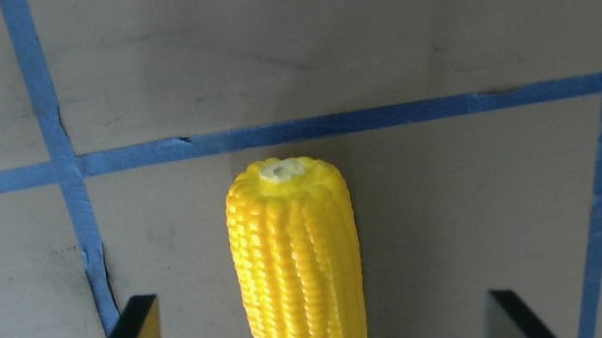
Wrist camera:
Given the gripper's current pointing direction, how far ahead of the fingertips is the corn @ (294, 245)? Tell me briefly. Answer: 3.6 centimeters more.
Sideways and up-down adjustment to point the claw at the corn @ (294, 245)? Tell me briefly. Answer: I'd say 0.6 centimeters to the left and 0.6 centimeters up.
